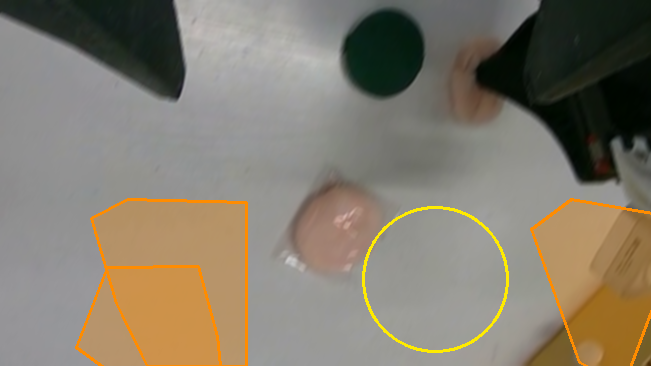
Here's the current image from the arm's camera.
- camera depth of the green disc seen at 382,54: 0.360 metres
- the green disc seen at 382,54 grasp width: 0.053 metres
